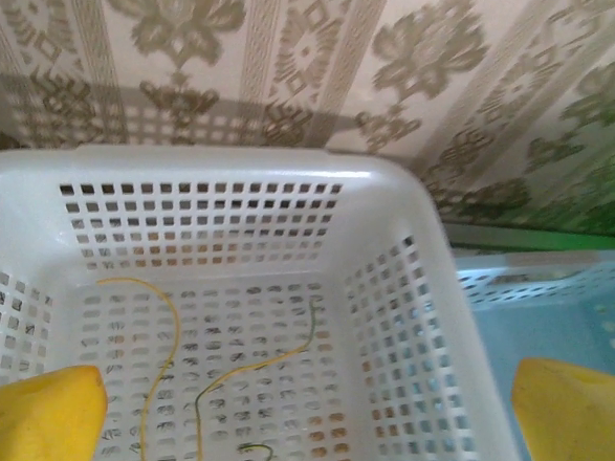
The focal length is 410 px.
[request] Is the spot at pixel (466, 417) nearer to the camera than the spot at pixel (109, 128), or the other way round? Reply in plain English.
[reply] The spot at pixel (466, 417), by the look of it.
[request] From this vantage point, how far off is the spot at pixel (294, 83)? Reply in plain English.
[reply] Estimated at 25.4 centimeters.
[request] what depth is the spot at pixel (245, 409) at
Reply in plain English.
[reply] Depth: 26.4 centimeters.
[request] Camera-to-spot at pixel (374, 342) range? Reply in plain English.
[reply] Depth: 27.5 centimeters.
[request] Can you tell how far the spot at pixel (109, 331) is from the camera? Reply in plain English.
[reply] Around 26.3 centimeters.
